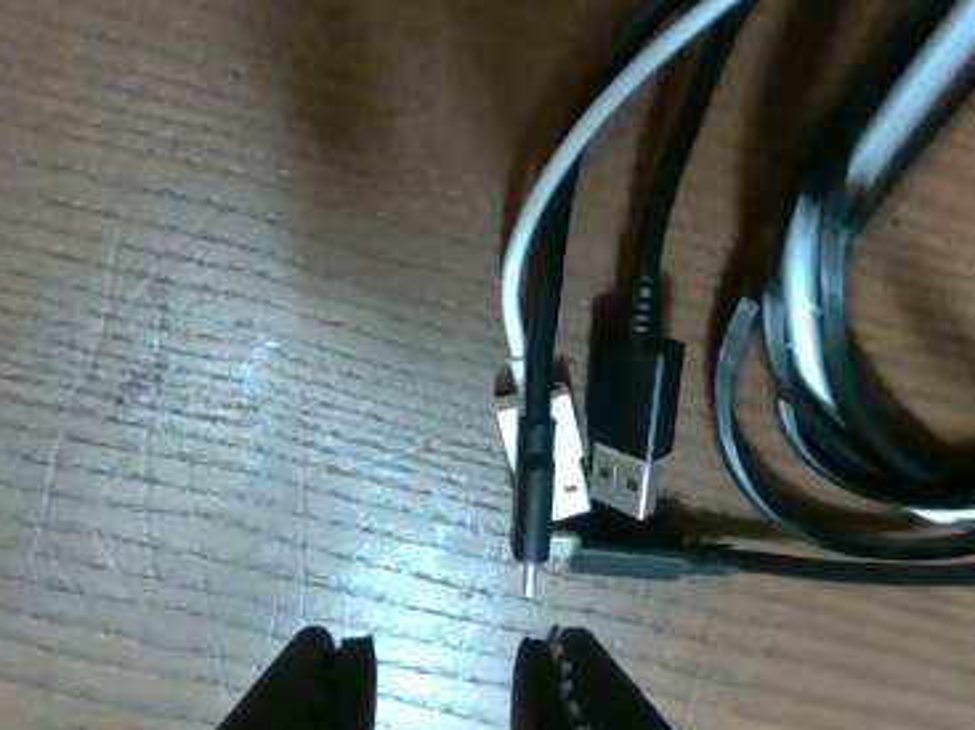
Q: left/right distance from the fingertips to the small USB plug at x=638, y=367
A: I'd say 0.034 meters to the right.
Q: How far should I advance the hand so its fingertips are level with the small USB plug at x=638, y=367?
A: Close to 0.063 meters.
